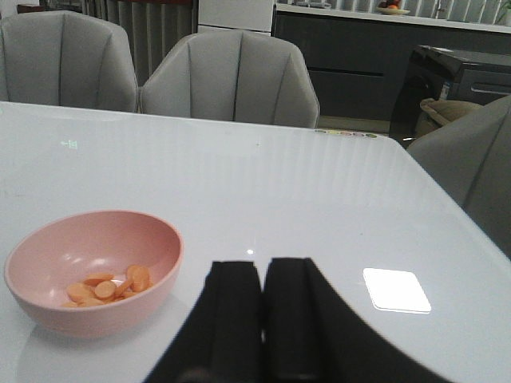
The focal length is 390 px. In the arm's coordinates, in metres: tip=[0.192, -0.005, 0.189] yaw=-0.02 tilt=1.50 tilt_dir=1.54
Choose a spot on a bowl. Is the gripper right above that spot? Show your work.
Bowl: at (105, 241)
Spot straight below the gripper: (263, 290)
Error right in the picture ≈ -0.136 m
Error up in the picture ≈ 0.221 m
Picture right, in the arm's axes = (cos(yaw), sin(yaw)) = (cos(-0.02), sin(-0.02)) = (1.000, -0.020)
Picture up, in the arm's axes = (-sin(yaw), cos(yaw)) = (0.020, 1.000)
Move = error right × picture right + error up × picture up = -0.136 × (1.000, -0.020) + 0.221 × (0.020, 1.000) = (-0.132, 0.224) m
New position = tip + move = (0.192, -0.005) + (-0.132, 0.224) = (0.060, 0.219) m
Length of the move = √((-0.132)² + 0.224²) = 0.260 m
Lined up (within 0.02 m)? 0.260 ≥ 0.02, so no
